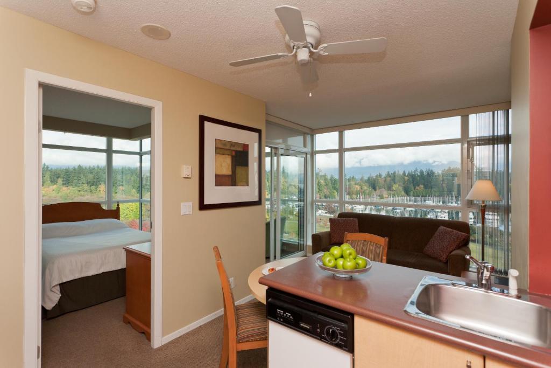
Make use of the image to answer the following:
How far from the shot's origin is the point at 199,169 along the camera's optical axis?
2836mm

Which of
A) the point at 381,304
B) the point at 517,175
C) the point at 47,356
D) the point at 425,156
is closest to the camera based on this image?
the point at 381,304

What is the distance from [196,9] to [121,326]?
2.93 metres

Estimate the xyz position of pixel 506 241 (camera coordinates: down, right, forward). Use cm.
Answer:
(76, 305, 368)

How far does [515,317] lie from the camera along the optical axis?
4.12 feet

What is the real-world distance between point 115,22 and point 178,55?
1.80 ft

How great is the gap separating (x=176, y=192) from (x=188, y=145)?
1.55 feet

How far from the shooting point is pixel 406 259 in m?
3.63

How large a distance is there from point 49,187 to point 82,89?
11.4 ft

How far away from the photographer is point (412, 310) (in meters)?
1.16

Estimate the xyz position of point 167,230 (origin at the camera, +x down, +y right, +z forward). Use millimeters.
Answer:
(424, -989, 2553)

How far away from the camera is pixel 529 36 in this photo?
1337mm

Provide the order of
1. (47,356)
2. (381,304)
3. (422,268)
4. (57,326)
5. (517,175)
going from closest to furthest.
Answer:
1. (381,304)
2. (517,175)
3. (47,356)
4. (57,326)
5. (422,268)

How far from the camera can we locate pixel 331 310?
1.28 meters

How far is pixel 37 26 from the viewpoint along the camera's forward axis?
1822 millimetres

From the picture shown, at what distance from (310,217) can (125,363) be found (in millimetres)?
3974

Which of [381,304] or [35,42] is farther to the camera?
[35,42]

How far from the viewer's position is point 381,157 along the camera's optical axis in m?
4.80

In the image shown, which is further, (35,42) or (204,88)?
(204,88)

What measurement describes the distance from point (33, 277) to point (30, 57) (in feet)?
4.67

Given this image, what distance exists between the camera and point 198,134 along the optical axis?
2834 mm

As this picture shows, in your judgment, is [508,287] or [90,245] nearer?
[508,287]

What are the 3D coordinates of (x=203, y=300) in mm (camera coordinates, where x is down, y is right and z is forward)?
(1216, -748, 2898)
